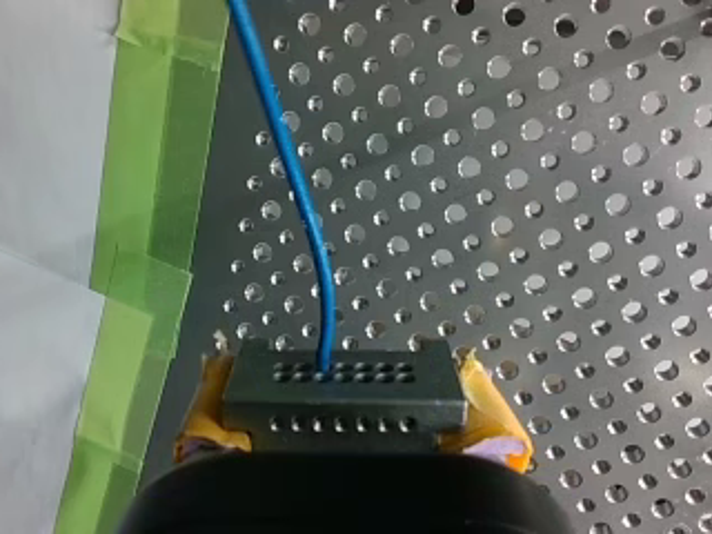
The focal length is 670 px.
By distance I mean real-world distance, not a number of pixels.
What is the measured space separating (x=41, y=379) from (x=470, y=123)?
0.834ft

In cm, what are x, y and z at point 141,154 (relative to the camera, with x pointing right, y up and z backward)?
(-9.9, 5.2, -30.9)

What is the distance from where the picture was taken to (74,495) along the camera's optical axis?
35.8 centimetres

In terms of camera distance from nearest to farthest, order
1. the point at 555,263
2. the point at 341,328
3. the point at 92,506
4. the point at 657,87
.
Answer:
the point at 657,87
the point at 555,263
the point at 341,328
the point at 92,506

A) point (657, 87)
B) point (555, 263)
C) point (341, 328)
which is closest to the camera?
point (657, 87)

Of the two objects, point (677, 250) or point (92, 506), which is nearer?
point (677, 250)

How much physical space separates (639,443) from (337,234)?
0.520 ft

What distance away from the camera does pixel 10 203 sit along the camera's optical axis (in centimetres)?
33.1

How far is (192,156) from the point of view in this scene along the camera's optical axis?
304 millimetres

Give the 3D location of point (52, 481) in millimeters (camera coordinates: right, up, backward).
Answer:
(-167, -118, -361)

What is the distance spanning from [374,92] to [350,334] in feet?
0.352

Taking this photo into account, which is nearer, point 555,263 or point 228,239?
point 555,263

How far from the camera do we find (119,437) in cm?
34.4

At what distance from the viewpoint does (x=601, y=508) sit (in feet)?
0.984

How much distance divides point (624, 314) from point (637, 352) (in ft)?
0.057

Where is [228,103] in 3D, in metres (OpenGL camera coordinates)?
(-0.056, 0.072, -0.296)

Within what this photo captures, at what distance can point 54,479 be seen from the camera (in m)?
0.361

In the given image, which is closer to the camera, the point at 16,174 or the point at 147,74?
the point at 147,74

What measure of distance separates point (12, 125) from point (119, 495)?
7.72 inches

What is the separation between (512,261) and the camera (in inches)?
11.24

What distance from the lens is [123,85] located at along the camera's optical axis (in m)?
0.304

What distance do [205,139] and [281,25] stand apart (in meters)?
0.059

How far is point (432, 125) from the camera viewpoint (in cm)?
28.1
